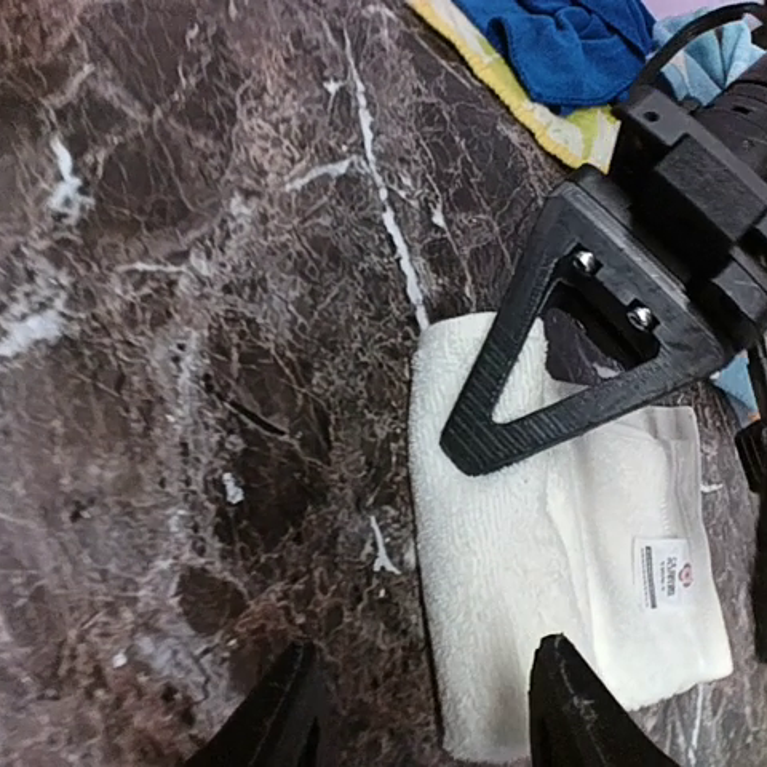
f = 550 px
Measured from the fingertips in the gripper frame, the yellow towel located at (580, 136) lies 3.6 inches right, 3.7 inches up and 10.8 inches forward.
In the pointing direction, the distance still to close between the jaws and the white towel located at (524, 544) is 2.0 inches.
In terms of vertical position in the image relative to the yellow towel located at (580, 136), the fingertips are further down.
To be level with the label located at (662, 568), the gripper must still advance 3.3 inches.
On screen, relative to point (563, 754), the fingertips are higher.
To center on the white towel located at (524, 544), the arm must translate right.
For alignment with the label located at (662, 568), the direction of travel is right.
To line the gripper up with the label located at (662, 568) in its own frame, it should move 3.7 inches right and 2.5 inches down.
